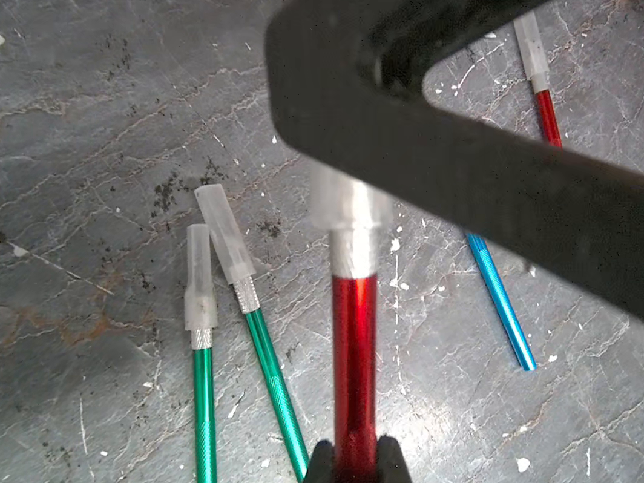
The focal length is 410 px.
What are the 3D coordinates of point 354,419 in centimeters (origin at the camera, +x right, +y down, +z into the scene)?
(0.6, 3.0, 7.4)

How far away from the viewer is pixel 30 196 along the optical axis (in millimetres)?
169

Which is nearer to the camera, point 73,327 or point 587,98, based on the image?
point 73,327

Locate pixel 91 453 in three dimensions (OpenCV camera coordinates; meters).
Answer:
(-0.087, 0.076, 0.165)

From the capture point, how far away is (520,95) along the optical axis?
0.759ft

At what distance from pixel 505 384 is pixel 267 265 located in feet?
0.457

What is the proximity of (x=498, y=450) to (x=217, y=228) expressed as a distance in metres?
0.176

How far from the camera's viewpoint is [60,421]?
164 millimetres

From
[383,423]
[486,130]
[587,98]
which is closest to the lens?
[486,130]

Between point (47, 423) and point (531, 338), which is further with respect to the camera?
point (531, 338)

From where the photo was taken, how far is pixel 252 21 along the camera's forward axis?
0.647 feet

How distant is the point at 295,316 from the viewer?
18.8 centimetres

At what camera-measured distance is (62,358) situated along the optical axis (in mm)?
166

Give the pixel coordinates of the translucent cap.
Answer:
[348,206]

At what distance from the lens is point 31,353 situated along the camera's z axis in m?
0.164

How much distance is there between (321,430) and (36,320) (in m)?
0.121

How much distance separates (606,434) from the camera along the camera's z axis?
0.733 feet

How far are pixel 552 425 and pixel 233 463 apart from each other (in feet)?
0.555
